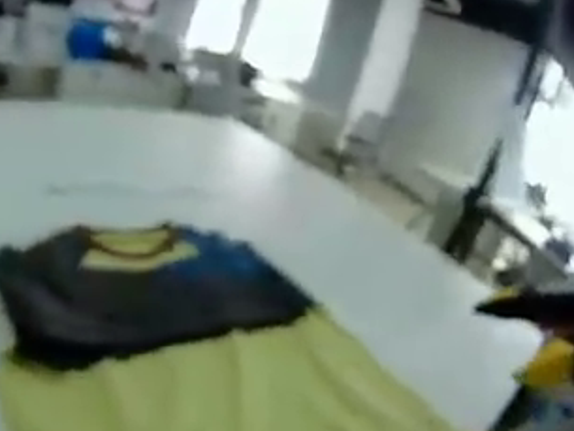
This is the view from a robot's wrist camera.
### Determine the distance from the yellow-and-navy cloth garment located at (172, 399) to the spot at pixel (59, 394).
Approx. 0.09 m.

### Which would the camera see as farther away: the spot at pixel (271, 12) or the yellow-and-navy cloth garment located at (172, 399)?
The spot at pixel (271, 12).

### Range to the spot at pixel (59, 394)?
Approx. 0.22 m.

### What depth does the camera see the spot at pixel (437, 72) at?
Approx. 4.71 m.

### I'd like the distance from the camera to the spot at pixel (61, 81).
Approx. 2.01 m.

### Estimate the camera's range to the spot at pixel (488, 59).
Approx. 4.28 m.

### How far do you reckon the spot at pixel (226, 111) is from the spot at pixel (125, 256)?
Approx. 2.18 m.

### Which of the spot at pixel (125, 256) and the spot at pixel (226, 111) is at the front, depth-wise?
The spot at pixel (125, 256).

